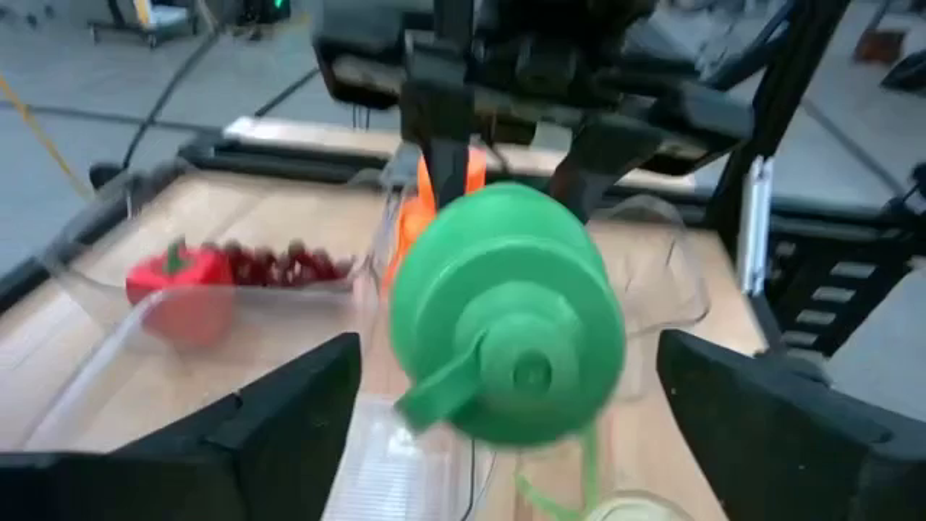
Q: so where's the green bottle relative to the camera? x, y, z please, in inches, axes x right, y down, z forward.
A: (0.4, 0.5, 4.4)
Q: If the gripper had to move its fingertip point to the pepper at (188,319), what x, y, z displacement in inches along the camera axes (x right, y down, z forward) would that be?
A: (-9.0, 0.9, 10.1)
